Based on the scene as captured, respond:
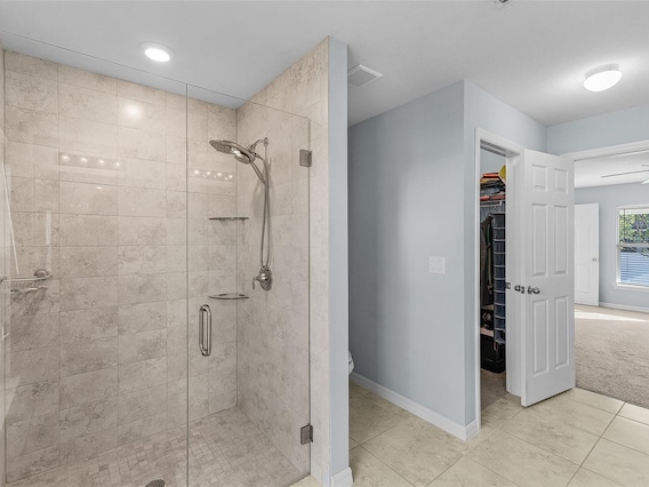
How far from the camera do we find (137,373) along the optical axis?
168 centimetres

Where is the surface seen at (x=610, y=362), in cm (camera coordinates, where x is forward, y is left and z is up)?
(371, -317, -133)

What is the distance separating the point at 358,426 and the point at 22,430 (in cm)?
195

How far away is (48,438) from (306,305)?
1.36m

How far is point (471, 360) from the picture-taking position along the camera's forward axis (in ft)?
7.65

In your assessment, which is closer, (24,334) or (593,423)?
(24,334)

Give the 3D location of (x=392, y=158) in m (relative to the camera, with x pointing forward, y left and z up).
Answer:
(2.81, -0.58, 0.73)

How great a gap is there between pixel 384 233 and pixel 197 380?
1884mm

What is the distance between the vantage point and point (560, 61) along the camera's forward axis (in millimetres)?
2119

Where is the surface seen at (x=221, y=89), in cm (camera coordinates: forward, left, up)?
(236, 77, 113)

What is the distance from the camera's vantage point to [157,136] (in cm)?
168

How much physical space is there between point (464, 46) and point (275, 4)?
1.12m

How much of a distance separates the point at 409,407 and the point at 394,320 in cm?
69

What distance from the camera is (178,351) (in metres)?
1.71

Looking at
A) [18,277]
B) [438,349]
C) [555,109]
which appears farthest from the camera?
[555,109]

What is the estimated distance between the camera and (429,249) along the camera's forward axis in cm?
253

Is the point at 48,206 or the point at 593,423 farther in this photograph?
the point at 593,423

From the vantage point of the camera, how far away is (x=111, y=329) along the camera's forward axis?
166 cm

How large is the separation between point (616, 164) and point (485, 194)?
2.64 meters

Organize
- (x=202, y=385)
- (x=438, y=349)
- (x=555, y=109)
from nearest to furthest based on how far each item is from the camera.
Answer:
1. (x=202, y=385)
2. (x=438, y=349)
3. (x=555, y=109)

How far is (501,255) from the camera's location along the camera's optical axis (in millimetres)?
3346

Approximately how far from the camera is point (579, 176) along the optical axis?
5.69m

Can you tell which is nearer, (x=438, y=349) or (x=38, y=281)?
(x=38, y=281)
